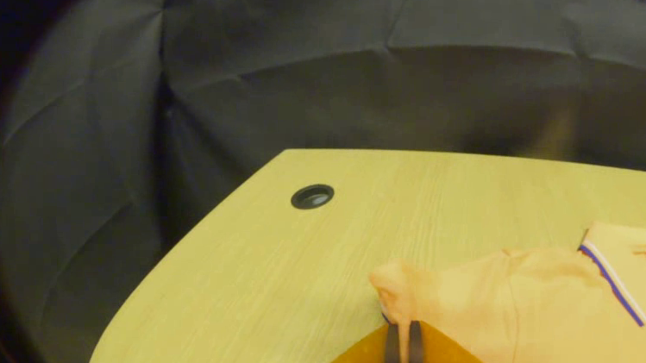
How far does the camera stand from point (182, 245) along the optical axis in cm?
29.8

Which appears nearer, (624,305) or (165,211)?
(624,305)

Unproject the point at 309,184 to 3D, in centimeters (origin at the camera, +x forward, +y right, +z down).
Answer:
(36.0, -1.8, 0.5)

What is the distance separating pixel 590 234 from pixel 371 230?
0.212m

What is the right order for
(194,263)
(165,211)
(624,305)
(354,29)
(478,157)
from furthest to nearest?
(165,211) → (354,29) → (478,157) → (194,263) → (624,305)

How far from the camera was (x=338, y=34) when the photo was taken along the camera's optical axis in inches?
15.83

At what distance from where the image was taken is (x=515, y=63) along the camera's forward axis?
0.948ft

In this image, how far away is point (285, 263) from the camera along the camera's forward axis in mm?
238

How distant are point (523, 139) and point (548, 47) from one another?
0.566ft

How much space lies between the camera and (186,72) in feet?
1.930

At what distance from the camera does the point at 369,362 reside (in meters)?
0.090

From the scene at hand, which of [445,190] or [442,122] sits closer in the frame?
[445,190]

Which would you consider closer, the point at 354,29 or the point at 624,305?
the point at 624,305

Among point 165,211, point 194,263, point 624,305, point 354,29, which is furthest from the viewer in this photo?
point 165,211

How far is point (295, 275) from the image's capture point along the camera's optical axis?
221mm

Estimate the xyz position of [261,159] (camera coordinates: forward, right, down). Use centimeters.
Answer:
(60.6, -13.9, -5.7)

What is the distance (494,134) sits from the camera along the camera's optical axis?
0.357 metres

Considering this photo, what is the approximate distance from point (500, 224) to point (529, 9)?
356 mm

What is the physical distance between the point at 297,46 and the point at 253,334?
0.480m

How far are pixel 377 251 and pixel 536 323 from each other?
14.4cm

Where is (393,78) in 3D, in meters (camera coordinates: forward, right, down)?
(0.397, 0.101, -0.185)

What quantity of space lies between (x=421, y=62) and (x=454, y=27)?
3.26 inches

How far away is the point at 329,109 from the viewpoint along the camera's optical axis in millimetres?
479
